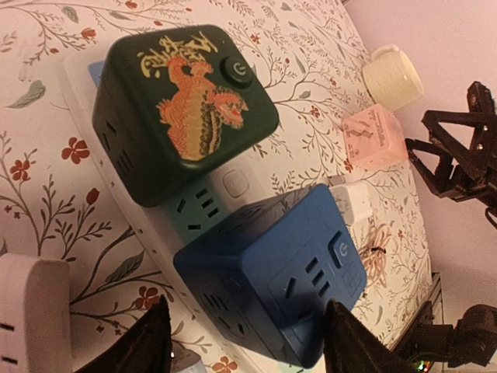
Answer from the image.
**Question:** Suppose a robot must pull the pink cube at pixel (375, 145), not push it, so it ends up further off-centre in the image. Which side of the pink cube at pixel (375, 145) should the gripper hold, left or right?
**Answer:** Right

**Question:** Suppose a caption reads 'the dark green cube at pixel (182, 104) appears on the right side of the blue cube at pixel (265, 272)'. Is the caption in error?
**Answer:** Yes

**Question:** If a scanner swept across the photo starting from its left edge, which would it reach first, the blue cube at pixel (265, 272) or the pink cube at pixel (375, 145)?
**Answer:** The blue cube

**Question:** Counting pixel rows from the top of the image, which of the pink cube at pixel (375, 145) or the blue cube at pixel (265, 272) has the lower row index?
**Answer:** The pink cube

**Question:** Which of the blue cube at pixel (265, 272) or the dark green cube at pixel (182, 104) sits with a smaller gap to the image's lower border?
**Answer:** The blue cube

